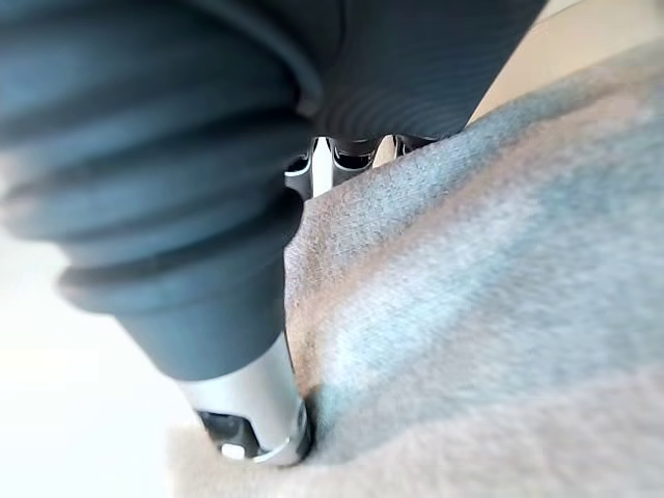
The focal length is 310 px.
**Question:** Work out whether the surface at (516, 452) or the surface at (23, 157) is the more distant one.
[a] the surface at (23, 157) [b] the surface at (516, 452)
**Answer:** b

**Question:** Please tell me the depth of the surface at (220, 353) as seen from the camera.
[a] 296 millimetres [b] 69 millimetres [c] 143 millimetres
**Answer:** b

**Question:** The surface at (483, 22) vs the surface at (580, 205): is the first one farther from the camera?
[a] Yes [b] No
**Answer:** b

